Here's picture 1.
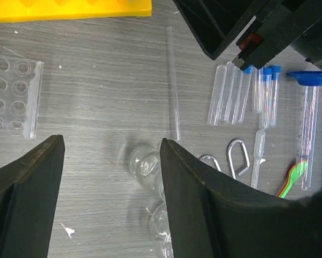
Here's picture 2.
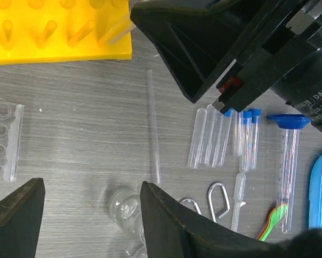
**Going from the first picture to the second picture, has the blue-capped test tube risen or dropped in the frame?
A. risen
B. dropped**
B

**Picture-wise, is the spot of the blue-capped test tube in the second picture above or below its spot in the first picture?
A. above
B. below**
B

